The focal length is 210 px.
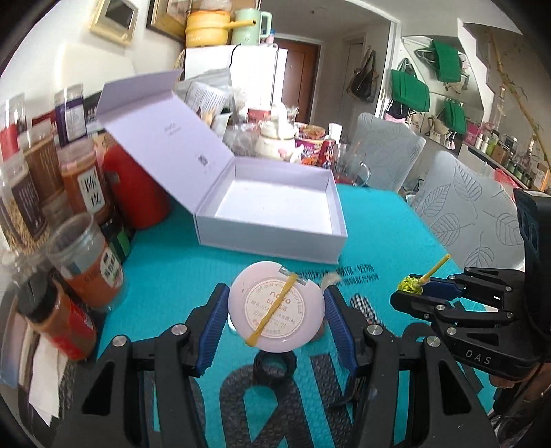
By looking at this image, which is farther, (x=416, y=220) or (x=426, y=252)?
(x=416, y=220)

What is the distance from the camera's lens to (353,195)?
483 millimetres

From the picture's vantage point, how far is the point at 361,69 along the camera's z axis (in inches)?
65.61

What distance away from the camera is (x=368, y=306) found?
0.784ft

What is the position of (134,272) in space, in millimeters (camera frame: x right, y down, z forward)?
(-210, 58, 264)

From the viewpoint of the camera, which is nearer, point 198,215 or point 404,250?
point 198,215

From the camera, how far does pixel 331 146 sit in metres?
0.63

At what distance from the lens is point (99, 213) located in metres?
0.22

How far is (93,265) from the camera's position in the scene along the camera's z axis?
173mm

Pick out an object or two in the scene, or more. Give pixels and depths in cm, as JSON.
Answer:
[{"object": "round white compact", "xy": [248, 298], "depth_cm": 11.0}, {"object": "worktop", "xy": [172, 275], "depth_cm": 27.0}]

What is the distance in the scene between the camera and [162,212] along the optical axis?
0.35 meters

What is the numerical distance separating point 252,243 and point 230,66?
0.93m

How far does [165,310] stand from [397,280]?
0.35m

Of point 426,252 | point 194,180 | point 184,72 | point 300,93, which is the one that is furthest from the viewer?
point 300,93

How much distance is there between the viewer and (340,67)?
7.754 feet

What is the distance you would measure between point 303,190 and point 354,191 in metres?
0.14

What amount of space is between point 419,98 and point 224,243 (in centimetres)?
209.3

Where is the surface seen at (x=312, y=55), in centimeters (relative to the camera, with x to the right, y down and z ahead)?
(69.2, -318.4, 274.1)
